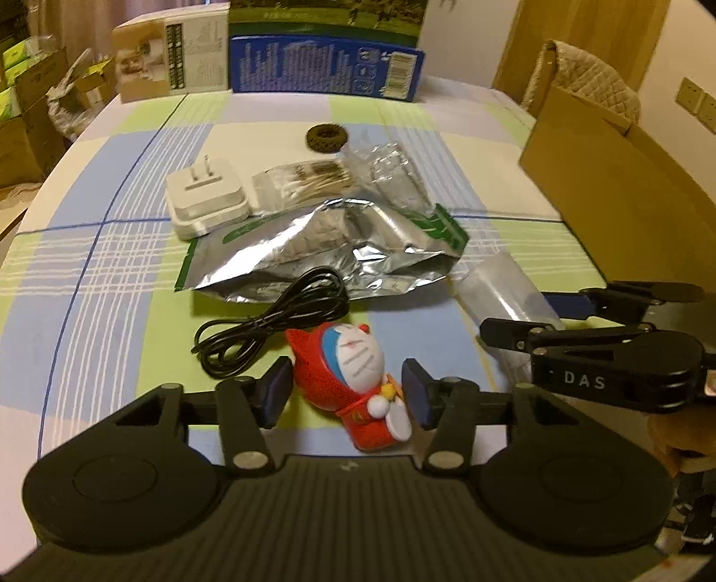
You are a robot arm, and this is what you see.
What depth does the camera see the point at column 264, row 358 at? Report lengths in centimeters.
18.7cm
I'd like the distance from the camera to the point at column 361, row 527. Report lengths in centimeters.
4.3cm
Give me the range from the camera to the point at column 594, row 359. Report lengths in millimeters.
110mm
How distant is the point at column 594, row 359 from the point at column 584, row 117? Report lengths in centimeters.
29.9cm
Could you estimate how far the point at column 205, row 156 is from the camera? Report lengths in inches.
12.0in
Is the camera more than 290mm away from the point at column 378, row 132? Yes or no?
yes
